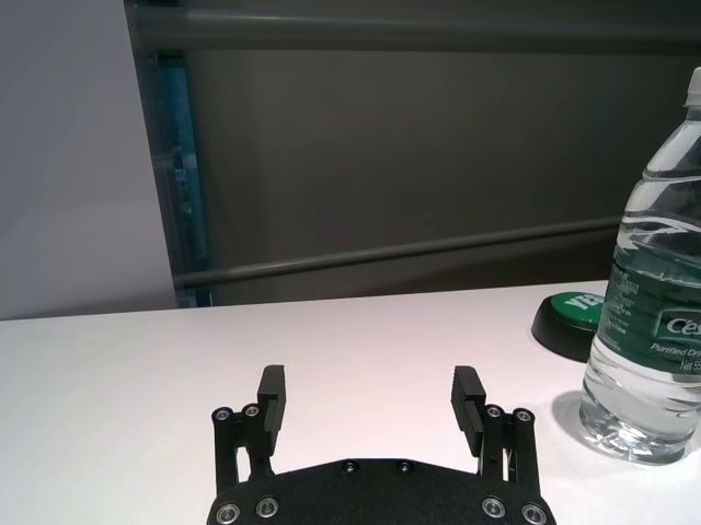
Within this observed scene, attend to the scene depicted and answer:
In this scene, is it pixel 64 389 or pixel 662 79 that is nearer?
pixel 64 389

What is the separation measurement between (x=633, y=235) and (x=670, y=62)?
110.9 centimetres

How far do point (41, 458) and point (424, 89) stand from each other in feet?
2.804

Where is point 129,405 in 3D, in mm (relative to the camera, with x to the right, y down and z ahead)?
(-165, 109, 323)

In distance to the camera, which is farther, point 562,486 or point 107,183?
point 107,183

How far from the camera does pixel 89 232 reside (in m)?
0.450

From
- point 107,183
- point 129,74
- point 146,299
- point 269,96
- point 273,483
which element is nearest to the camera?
point 273,483

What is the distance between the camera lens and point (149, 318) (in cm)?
45.5

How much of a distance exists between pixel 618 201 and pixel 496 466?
1.231 m

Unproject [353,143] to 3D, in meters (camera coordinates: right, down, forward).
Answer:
(0.013, -0.242, 0.877)

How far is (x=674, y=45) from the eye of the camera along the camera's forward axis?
0.781 meters

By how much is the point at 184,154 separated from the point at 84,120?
40.3 cm

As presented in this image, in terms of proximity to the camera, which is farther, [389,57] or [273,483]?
[389,57]

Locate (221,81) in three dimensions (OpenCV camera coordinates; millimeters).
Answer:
(-226, -327, 772)

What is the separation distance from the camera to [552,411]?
311 mm

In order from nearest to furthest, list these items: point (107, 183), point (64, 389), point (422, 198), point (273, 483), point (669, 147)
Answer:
1. point (273, 483)
2. point (669, 147)
3. point (64, 389)
4. point (107, 183)
5. point (422, 198)

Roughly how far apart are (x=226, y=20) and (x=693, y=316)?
21.70 inches

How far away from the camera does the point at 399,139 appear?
902 mm

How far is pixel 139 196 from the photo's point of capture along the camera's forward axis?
0.450m

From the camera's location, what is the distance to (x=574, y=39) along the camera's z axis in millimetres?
705

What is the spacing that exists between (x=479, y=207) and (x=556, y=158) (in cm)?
22.8

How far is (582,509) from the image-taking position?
0.775ft

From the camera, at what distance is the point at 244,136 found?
81.5 centimetres
